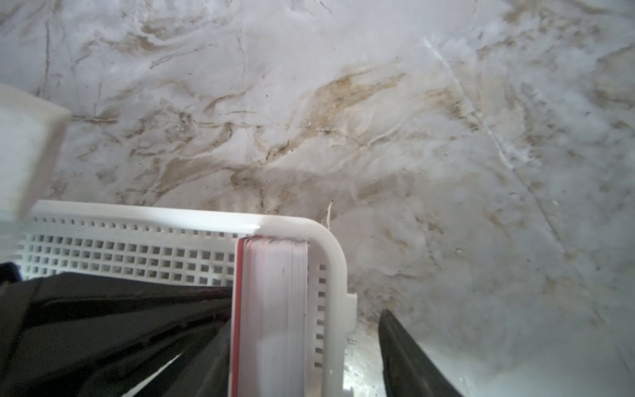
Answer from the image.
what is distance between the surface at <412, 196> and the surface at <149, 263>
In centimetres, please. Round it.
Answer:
~15cm
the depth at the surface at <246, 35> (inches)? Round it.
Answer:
I'd say 6in.
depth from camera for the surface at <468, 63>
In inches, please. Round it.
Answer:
It's 5in away.
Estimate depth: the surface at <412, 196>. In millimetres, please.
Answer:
It's about 129mm away.
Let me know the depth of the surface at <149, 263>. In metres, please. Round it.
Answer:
Around 0.12m.
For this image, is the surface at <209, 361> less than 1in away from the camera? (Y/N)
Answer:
N.
